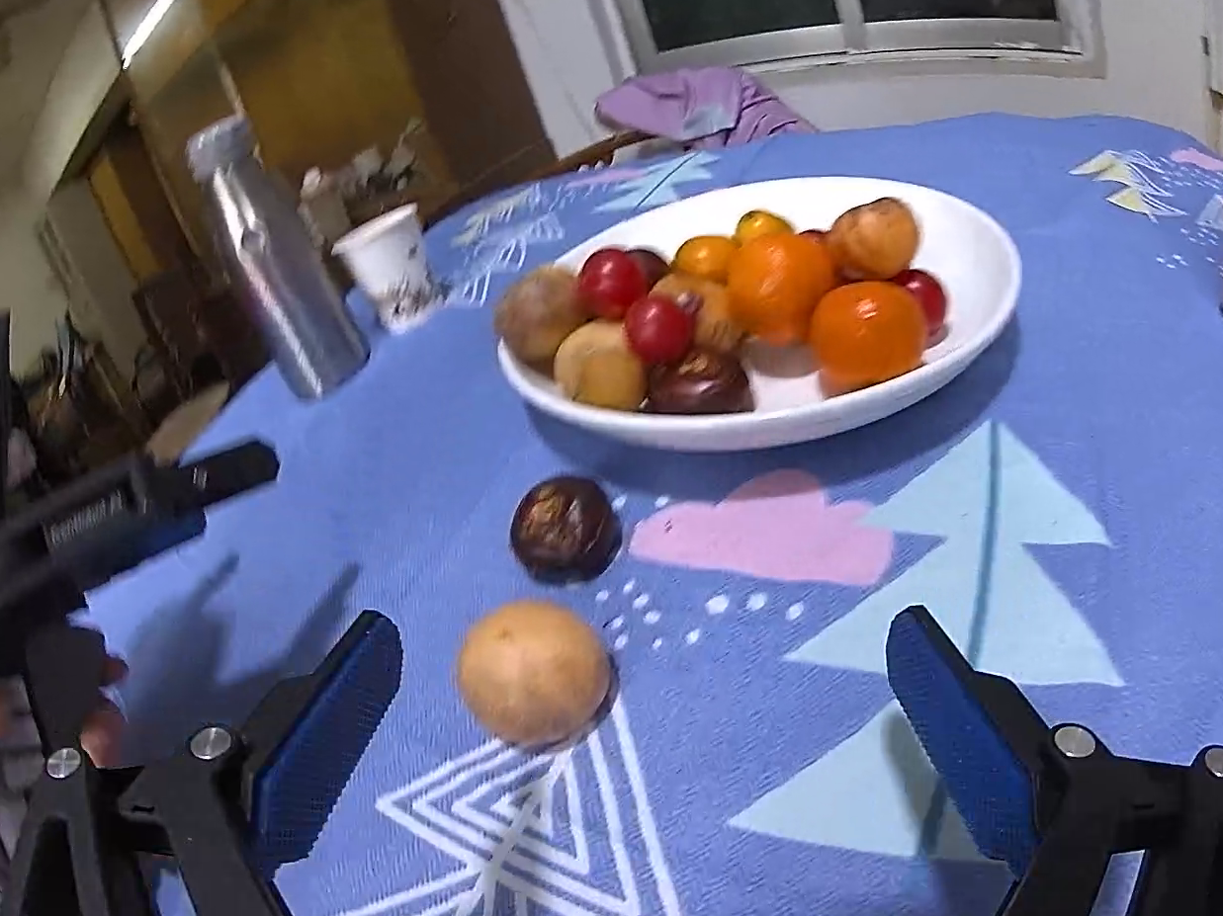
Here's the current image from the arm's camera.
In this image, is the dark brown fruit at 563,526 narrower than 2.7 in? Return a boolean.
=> True
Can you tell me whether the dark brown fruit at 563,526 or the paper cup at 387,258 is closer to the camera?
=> The dark brown fruit
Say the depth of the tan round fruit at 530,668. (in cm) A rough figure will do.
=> 15 cm
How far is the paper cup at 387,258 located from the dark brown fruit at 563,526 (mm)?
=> 309 mm
